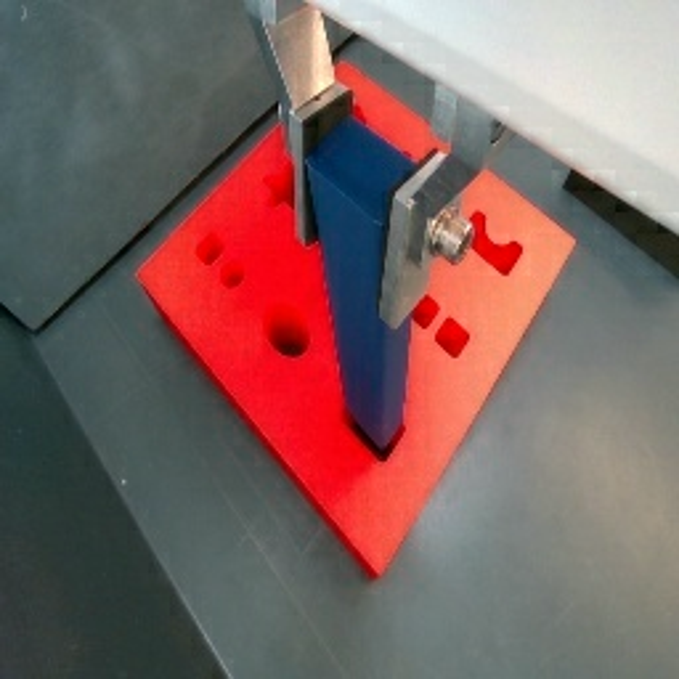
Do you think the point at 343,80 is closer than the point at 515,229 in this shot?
No

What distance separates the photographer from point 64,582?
0.211m

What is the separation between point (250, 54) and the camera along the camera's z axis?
15.48 inches

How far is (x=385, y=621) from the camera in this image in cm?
26.4

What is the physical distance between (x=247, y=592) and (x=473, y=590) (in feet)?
0.484

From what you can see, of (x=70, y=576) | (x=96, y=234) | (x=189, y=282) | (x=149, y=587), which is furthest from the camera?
(x=96, y=234)

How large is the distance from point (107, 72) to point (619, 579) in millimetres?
471

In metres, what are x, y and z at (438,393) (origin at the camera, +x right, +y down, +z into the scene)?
(0.068, 0.024, 0.263)

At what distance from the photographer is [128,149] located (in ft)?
1.154

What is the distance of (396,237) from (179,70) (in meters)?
0.332

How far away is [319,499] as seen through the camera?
0.243 metres

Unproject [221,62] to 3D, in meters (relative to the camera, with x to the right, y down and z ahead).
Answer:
(-0.102, -0.194, 0.381)

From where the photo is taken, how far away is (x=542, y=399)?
31.2 centimetres

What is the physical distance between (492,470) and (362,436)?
0.102 metres

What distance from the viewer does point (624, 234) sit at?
360 millimetres

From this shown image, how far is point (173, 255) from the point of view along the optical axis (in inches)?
11.95

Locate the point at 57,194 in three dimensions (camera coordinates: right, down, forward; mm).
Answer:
(-220, -89, 329)

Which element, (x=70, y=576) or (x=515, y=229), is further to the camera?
(x=515, y=229)

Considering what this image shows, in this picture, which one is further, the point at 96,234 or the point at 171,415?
the point at 96,234

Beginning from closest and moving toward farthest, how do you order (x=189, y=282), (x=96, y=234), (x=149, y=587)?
(x=149, y=587), (x=189, y=282), (x=96, y=234)

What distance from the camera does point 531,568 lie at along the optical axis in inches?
10.72

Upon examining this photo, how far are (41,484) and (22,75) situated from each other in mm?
231

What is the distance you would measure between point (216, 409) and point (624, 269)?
0.348 m
